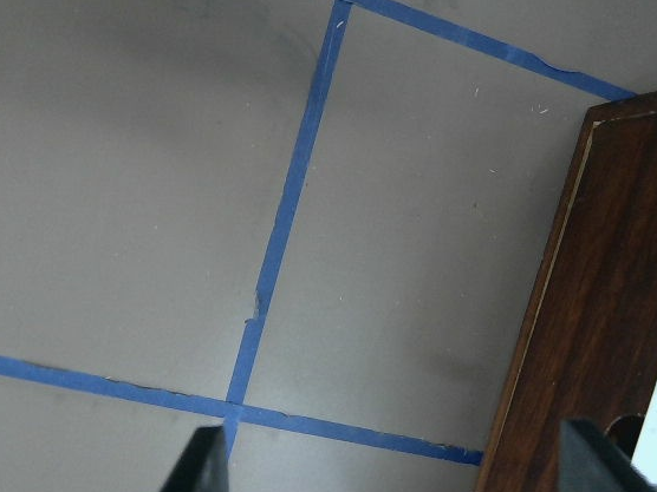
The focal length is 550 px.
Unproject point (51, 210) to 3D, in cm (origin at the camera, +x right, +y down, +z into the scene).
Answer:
(-14.5, -1.9, 29.3)

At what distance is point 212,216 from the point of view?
0.305 metres

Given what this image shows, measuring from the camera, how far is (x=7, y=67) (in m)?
0.281

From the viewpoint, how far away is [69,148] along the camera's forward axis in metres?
0.290

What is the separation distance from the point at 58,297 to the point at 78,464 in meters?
0.094

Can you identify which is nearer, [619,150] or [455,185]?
[619,150]

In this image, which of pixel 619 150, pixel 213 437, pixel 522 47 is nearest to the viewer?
pixel 213 437

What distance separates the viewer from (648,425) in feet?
0.596

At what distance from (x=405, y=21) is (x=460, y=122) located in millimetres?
66

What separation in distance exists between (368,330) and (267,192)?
0.331ft

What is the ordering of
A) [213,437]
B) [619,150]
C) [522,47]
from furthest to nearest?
[522,47] > [619,150] > [213,437]

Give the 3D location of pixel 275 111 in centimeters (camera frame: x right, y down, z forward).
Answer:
(-2.9, -7.5, 30.3)

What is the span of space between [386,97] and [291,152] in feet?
0.210

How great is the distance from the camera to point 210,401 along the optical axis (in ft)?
1.042

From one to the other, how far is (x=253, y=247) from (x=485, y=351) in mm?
157

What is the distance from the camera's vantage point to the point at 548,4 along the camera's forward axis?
1.042 ft

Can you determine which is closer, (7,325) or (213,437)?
(213,437)

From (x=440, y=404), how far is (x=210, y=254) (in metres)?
0.167

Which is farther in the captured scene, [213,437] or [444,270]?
[444,270]

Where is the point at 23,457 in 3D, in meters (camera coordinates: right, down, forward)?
(-0.166, 0.115, 0.306)

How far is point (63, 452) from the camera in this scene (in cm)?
30.9

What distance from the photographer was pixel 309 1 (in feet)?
0.978

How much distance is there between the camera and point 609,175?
29.2 cm
